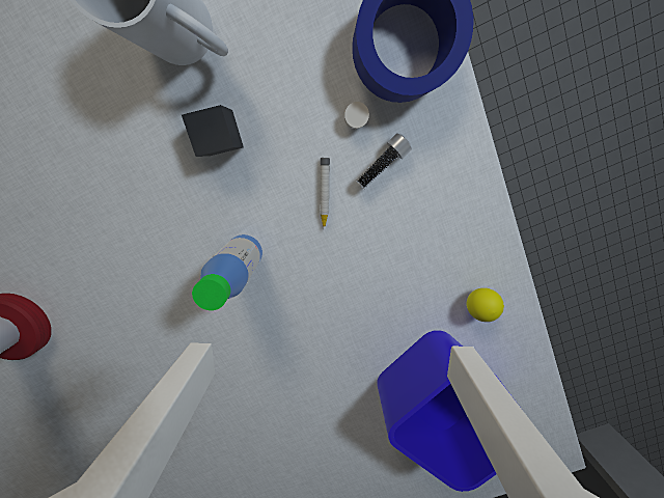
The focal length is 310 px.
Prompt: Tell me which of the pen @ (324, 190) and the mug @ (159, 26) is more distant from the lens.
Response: pen

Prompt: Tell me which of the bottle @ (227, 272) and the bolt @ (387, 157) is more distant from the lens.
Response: bolt

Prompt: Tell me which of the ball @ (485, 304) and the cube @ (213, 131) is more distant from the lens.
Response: ball

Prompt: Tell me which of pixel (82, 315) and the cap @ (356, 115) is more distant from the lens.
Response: pixel (82, 315)

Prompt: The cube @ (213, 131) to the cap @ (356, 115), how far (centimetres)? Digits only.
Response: 14.8

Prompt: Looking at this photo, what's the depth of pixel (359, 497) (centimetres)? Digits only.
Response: 52.8

